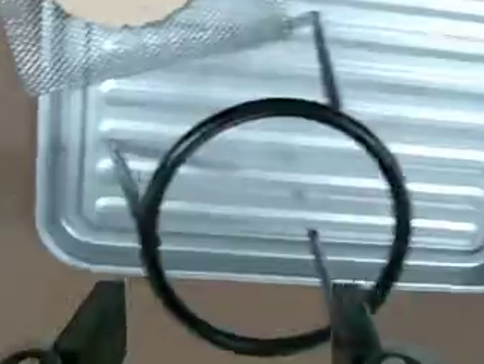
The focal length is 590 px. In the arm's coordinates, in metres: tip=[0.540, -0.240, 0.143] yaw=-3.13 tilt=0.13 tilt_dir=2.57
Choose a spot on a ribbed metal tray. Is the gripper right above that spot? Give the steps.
Ribbed metal tray: at (450, 0)
Where the gripper would land: (218, 162)
Error right in the image ≈ 0.117 m
Error up in the image ≈ 0.080 m
Image right, in the arm's axes = (cos(yaw), sin(yaw)) = (cos(-3.13), sin(-3.13)) = (-1.000, -0.012)
Image up, in the arm's axes = (-sin(yaw), cos(yaw)) = (0.012, -1.000)
Move = error right * image right + error up * image up = 0.117 * (-1.000, -0.012) + 0.080 * (0.012, -1.000) = (-0.116, -0.081) m
New position = tip + move = (0.540, -0.240) + (-0.116, -0.081) = (0.424, -0.321) m
Length of the move = sqrt((-0.116)^2 + (-0.081)^2) = 0.141 m
Lined up (within 0.02 m)? 0.141 >= 0.02, so no
